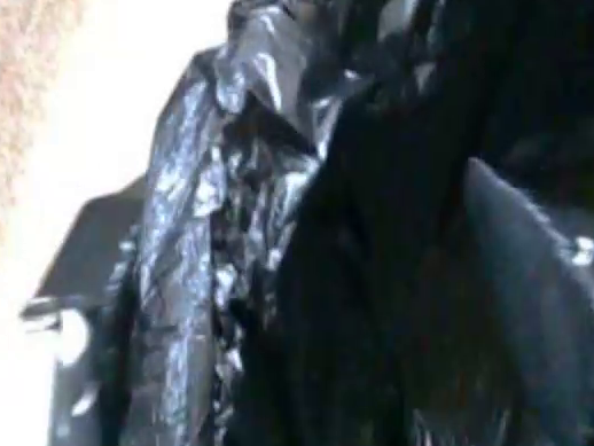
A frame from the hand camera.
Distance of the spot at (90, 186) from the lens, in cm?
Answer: 40.7 centimetres
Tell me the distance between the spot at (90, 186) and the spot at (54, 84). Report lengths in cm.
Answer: 8.4 centimetres
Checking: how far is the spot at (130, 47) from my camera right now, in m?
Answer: 0.448 metres
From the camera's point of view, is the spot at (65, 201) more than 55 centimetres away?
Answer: No
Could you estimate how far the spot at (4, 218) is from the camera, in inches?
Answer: 15.9 inches
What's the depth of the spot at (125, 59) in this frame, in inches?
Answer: 17.5 inches
